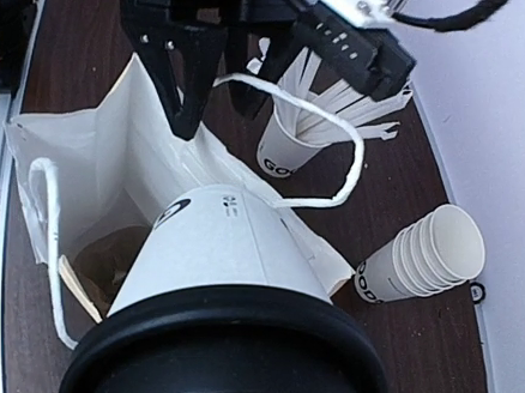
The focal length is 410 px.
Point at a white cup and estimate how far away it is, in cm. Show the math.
Position in the image: (282, 153)
Opposite edges: (261, 137), (305, 162)
Size in pixels = sqrt((305 - 261)^2 + (162 - 137)^2) = 51 px
True size: about 6.6 cm
Depth = focal length * true size / size in pixels = 410 * 6.6 / 51 = 53.1 cm
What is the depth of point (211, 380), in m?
0.07
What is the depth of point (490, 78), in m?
0.57
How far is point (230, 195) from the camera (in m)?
0.17
